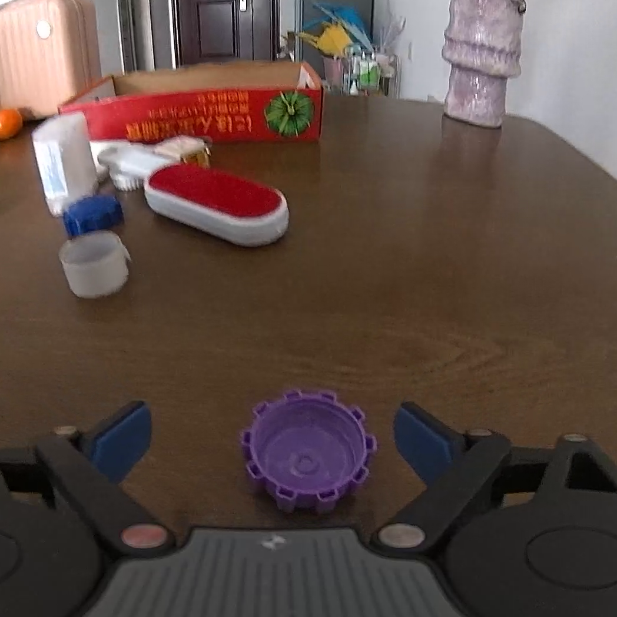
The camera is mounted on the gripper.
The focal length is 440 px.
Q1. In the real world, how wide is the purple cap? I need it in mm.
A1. about 54 mm

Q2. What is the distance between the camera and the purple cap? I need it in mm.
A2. about 175 mm

